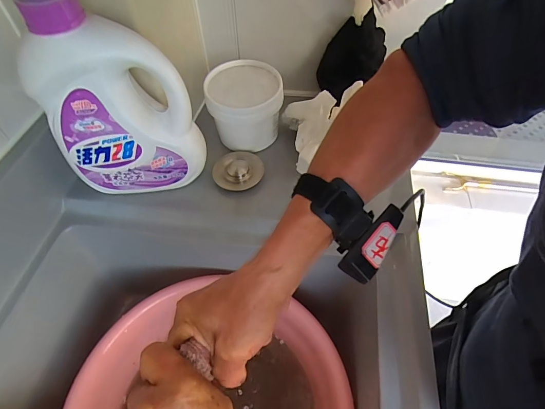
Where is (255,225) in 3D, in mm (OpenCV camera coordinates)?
(-26, 33, 518)

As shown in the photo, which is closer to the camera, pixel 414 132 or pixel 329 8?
pixel 414 132

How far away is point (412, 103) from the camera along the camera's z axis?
25.7 cm

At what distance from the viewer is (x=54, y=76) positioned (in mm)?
387

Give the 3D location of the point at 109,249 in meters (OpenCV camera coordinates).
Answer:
(-0.274, 0.076, 0.564)

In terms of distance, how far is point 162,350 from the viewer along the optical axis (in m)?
0.25

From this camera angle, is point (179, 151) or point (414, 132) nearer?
point (414, 132)

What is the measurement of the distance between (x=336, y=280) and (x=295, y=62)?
1.610 ft

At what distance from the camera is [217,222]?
51.9 cm

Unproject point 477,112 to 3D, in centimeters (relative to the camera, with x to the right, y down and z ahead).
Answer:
(15.4, -6.9, 25.2)

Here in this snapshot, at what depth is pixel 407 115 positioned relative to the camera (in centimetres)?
25.9

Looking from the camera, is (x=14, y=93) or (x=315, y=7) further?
(x=315, y=7)

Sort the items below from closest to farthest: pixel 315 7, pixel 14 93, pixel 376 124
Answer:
1. pixel 376 124
2. pixel 14 93
3. pixel 315 7

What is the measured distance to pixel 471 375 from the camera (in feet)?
1.16

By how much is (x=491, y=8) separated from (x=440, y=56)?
0.04 meters

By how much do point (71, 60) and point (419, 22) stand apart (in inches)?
20.14

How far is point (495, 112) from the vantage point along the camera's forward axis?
239 millimetres

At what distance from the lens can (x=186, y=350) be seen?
25.7 centimetres

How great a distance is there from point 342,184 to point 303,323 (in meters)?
0.30

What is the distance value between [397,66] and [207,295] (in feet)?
0.79

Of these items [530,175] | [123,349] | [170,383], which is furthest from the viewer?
[530,175]

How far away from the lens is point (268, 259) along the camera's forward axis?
0.26m

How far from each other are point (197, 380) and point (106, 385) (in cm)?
34.7
